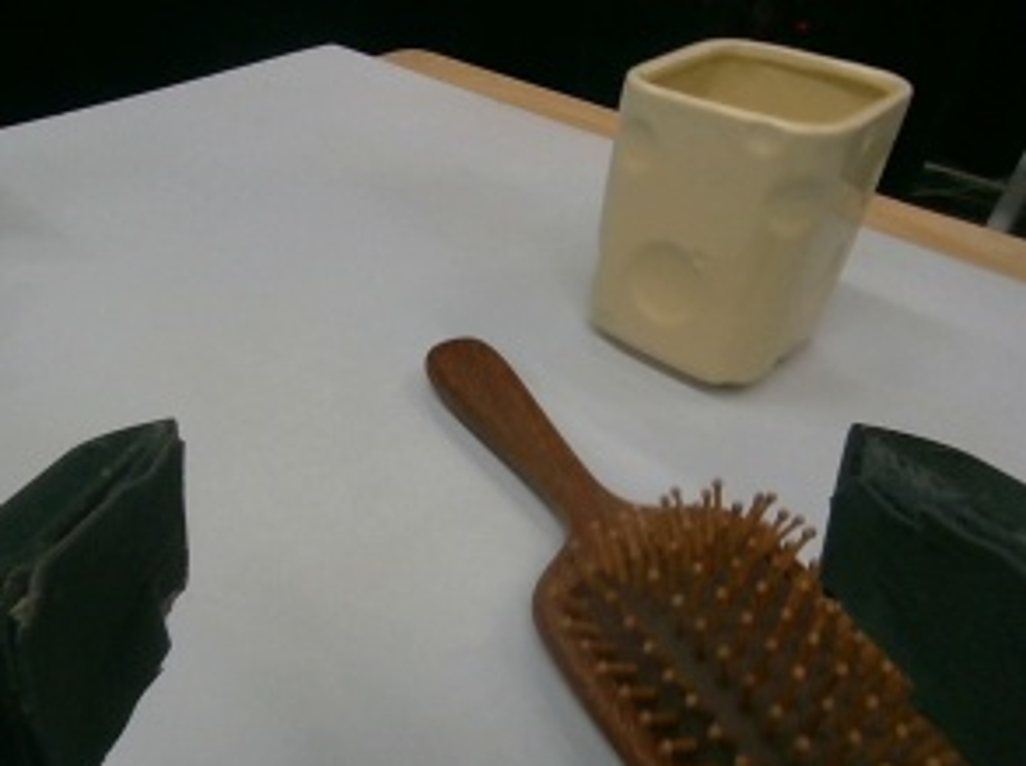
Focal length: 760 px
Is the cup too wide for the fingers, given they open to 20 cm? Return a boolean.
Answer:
False
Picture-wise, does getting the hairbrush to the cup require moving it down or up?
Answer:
up
